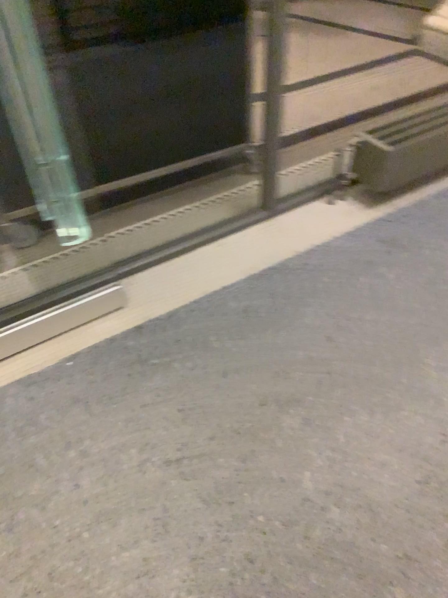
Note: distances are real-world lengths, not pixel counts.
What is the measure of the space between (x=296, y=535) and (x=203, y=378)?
1.81 feet

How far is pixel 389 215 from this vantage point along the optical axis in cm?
223

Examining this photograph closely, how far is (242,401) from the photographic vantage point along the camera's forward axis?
1554 millimetres

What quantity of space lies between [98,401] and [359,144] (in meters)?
1.85

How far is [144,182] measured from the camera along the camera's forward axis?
2459 millimetres

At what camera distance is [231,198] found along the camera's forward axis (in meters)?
2.40

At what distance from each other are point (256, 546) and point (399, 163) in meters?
1.63

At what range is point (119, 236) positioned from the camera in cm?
222

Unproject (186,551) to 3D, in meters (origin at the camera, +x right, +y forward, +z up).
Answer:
(-0.09, 1.25, -0.65)

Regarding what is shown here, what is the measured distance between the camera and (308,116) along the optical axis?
2994 millimetres

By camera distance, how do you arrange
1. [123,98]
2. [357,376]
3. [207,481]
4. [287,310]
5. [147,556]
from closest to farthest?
[147,556] → [207,481] → [357,376] → [287,310] → [123,98]

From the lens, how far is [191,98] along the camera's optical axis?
2090 mm

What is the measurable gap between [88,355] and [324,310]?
33.7 inches

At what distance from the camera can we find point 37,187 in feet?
6.80

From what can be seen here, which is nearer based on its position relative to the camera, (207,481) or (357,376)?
(207,481)

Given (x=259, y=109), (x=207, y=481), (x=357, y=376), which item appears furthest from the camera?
(x=259, y=109)

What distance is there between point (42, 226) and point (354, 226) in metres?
1.42

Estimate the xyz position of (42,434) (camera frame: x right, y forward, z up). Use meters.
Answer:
(-0.55, 1.49, -0.43)

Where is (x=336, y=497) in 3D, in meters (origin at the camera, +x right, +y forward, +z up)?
(0.30, 1.33, -0.55)

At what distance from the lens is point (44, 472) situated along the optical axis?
1407 millimetres

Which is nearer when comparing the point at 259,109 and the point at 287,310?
the point at 287,310

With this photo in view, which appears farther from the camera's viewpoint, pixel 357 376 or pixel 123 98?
pixel 123 98

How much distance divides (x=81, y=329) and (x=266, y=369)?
0.68 metres
